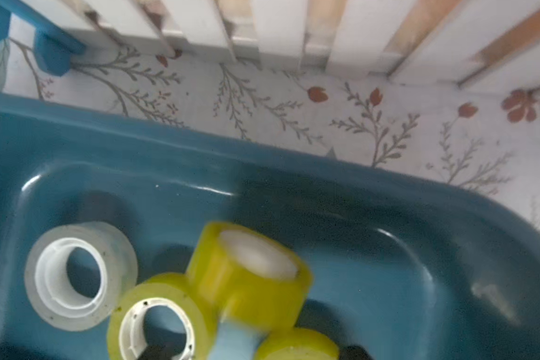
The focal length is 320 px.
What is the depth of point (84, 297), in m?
0.163
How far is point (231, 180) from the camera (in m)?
0.150
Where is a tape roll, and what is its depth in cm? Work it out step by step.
Pixel: (74, 312)
Edge pixels: (38, 239), (116, 304)
Span in pixels = √((116 - 38)² + (304 - 239)²) = 102 px
Real span ≈ 4.6 cm
Distance from the camera = focal length × real span / span in pixels = 320 × 4.6 / 102 = 14.4 cm
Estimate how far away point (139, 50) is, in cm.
16.2
